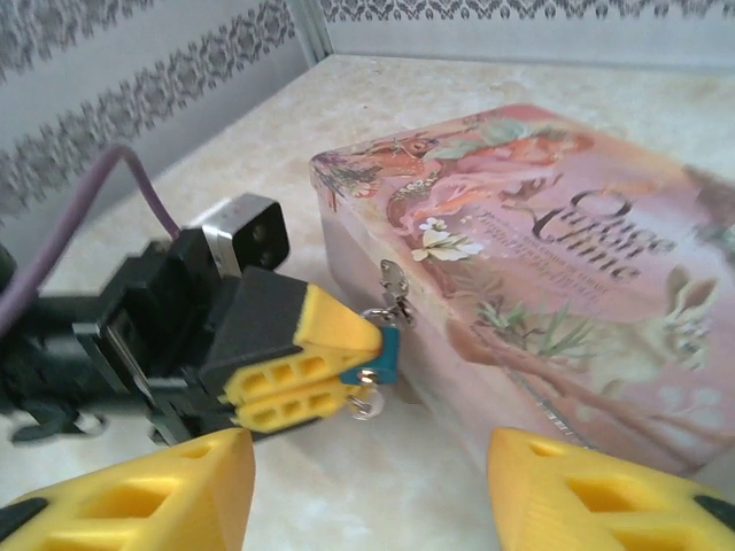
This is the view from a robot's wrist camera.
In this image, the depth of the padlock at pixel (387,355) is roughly 193 millimeters.
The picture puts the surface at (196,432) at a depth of 191 millimeters.
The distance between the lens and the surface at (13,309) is 163 millimeters.
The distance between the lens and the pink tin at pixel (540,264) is 195 millimeters.
